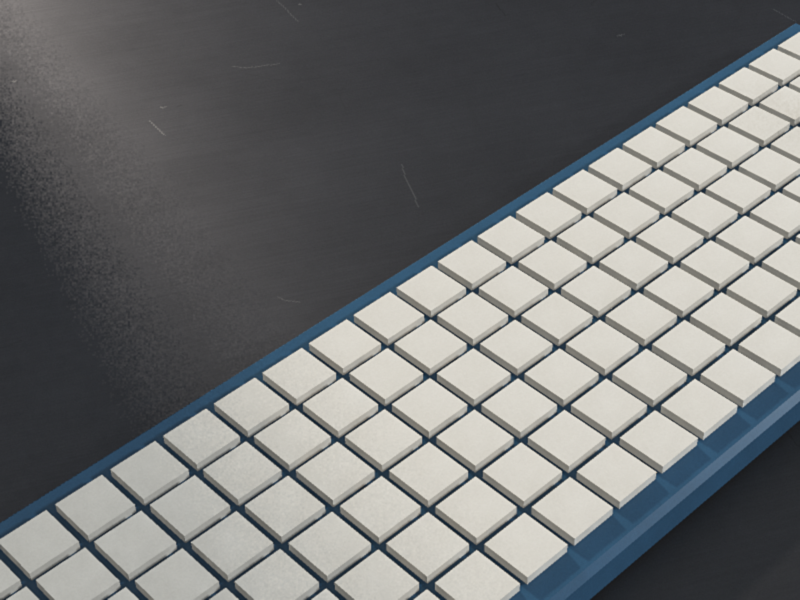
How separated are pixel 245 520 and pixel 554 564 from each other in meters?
0.09

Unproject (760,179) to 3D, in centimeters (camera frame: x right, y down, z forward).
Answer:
(12.8, -4.3, 53.9)

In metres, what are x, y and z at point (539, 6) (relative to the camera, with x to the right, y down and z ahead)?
(0.061, -0.128, 0.663)

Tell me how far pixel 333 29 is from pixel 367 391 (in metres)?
0.24

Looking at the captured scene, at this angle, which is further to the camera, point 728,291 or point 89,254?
point 89,254

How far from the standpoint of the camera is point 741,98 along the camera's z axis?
0.58 m

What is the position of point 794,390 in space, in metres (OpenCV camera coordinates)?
(0.120, 0.028, 0.462)

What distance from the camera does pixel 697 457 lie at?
0.44 metres

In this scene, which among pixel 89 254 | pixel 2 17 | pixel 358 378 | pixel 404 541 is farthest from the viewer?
pixel 2 17

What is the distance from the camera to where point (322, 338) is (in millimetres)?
479

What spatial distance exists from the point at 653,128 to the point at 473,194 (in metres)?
0.07

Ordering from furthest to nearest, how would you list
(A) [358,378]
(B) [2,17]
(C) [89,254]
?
(B) [2,17] > (C) [89,254] > (A) [358,378]

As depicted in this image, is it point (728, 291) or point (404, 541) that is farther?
point (728, 291)

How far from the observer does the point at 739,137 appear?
0.56 meters

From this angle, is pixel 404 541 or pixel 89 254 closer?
pixel 404 541

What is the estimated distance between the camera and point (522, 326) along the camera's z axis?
482 millimetres

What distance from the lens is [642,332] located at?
0.48 m

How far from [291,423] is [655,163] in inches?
7.04

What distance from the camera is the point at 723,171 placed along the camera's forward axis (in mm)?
544

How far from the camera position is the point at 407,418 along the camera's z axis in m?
0.45

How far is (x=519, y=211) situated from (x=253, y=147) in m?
0.12

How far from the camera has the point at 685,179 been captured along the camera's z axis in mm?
540

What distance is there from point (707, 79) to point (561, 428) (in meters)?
0.20
